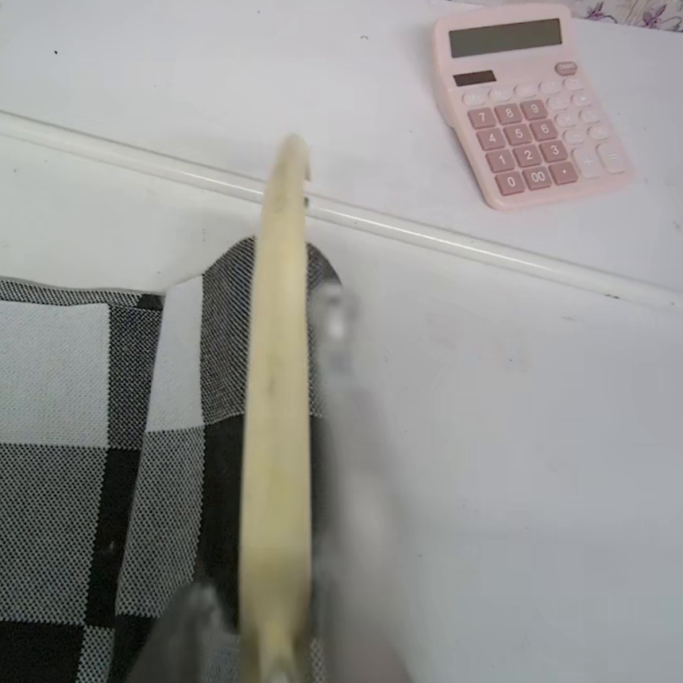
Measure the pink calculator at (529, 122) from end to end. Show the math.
Actual span ~ 15.1 cm
Edges: (484, 9), (561, 200)
Span in pixels = sqrt((561 - 484)**2 + (200 - 9)**2) = 206 px
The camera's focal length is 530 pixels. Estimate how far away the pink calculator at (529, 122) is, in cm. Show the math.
Depth = focal length * actual span / span in pixels = 530 * 15.1 / 206 = 38.8 cm
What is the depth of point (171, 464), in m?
0.269
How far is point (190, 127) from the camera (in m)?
0.386
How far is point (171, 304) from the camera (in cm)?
31.5
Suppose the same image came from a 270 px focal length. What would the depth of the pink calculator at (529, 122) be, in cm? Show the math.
Depth = focal length * actual span / span in pixels = 270 * 15.1 / 206 = 19.8 cm
